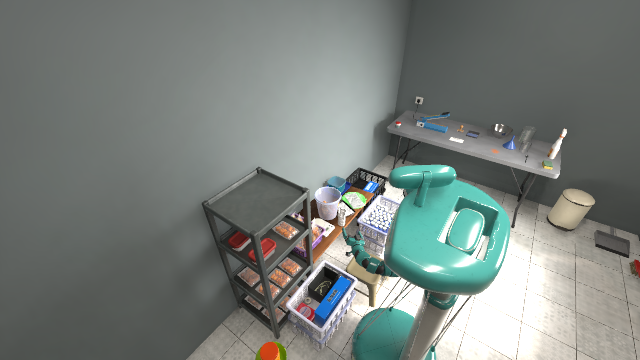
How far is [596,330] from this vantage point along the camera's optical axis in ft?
6.74

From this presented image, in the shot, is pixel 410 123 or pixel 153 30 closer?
pixel 153 30

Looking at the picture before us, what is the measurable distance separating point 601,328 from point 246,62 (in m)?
3.09

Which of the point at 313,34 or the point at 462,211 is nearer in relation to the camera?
the point at 462,211

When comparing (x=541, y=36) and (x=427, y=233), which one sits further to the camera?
(x=541, y=36)

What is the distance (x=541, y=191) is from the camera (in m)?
3.10

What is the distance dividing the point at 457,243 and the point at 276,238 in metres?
1.12

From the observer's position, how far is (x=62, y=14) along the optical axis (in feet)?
2.86

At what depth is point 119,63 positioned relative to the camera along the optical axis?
1037 mm

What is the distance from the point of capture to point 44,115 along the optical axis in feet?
3.01

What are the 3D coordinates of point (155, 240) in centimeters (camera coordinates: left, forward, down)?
(83.9, 141.7, 30.9)

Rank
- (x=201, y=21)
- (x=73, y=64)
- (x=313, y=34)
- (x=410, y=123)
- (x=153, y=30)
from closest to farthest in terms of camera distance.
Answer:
(x=73, y=64), (x=153, y=30), (x=201, y=21), (x=313, y=34), (x=410, y=123)

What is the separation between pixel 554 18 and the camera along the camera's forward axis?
2373mm

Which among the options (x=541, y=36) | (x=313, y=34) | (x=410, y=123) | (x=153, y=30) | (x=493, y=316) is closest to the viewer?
(x=153, y=30)

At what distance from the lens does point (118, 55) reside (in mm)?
1026

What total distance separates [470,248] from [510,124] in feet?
8.53

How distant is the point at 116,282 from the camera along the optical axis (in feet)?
4.34

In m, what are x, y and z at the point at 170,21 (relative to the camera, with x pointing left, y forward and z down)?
(0.607, 1.128, -0.644)

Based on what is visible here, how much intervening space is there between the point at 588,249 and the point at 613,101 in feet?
4.48

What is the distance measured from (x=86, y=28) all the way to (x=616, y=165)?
396.1 cm

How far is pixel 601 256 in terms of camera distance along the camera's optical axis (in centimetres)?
258.0

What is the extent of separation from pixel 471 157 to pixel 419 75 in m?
1.17

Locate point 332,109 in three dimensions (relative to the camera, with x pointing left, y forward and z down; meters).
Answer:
(-0.107, 2.375, -0.603)
